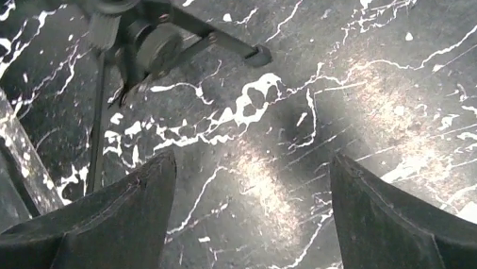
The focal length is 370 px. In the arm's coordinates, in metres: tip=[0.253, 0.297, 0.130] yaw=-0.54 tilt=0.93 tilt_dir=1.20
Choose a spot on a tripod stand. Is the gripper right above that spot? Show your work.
Tripod stand: at (136, 38)
Going straight down, the gripper lands at: (288, 147)
Gap right in the picture: about -0.057 m
Gap up in the picture: about 0.054 m
Picture right, in the arm's axes = (cos(yaw), sin(yaw)) = (cos(-0.54), sin(-0.54)) = (0.858, -0.514)
Picture up, in the arm's axes = (-sin(yaw), cos(yaw)) = (0.514, 0.858)
Move = gap right * picture right + gap up * picture up = -0.057 * (0.858, -0.514) + 0.054 * (0.514, 0.858) = (-0.021, 0.076) m
New position = tip + move = (0.253, 0.297) + (-0.021, 0.076) = (0.232, 0.373) m
Length of the move = sqrt((-0.021)^2 + 0.076^2) = 0.079 m
Lined up (within 0.02 m)? 0.079 >= 0.02, so no
